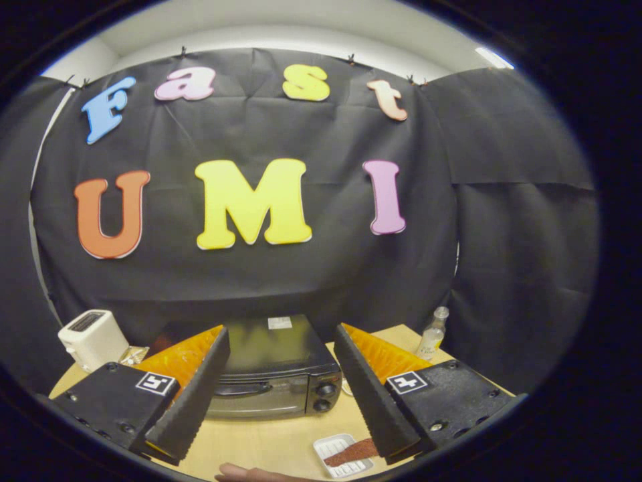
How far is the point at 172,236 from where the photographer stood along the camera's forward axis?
521 millimetres

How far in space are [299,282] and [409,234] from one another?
0.471 m

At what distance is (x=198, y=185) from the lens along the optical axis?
0.548 m

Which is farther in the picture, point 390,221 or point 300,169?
point 390,221

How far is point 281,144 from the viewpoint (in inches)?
25.01

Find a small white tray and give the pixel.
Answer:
(336, 450)

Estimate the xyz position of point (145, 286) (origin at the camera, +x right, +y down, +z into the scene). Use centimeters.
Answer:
(-53.0, 16.4, 48.3)

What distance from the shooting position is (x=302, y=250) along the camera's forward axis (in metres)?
0.663

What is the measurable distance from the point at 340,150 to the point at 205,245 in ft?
1.888

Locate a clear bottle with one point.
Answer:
(431, 332)

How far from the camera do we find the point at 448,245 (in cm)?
86.9

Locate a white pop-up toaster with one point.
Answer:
(91, 339)

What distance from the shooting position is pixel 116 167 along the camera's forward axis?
41.3 cm

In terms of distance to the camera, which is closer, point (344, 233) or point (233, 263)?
point (233, 263)

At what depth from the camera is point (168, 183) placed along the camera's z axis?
1.665 feet

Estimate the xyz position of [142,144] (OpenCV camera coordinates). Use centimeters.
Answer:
(-55.9, -37.8, 44.6)

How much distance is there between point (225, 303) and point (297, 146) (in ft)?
2.049

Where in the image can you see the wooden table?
[265,442]

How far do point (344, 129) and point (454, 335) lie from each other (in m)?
1.156

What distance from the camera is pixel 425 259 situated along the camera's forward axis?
2.744ft

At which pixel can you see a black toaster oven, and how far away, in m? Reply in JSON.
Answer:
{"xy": [273, 371], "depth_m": 0.262}

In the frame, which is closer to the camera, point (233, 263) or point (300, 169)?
point (233, 263)
